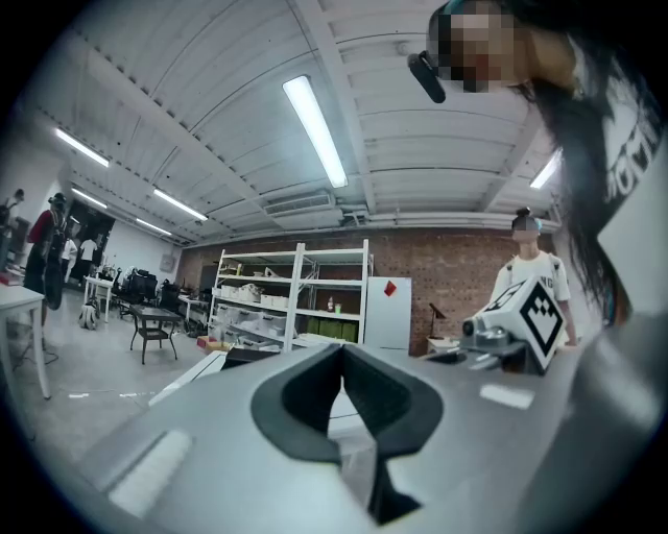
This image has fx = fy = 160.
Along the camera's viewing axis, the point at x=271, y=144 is 1.6 m out.
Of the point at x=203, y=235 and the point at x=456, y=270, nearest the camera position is the point at x=456, y=270.
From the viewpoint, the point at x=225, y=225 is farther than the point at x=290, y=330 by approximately 1.7 m.
